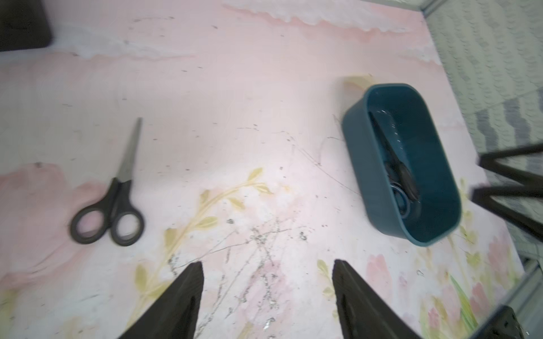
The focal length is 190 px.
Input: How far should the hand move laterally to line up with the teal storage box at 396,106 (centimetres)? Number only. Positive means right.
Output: 25.8
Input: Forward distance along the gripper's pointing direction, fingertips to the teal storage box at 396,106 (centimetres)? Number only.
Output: 32.6
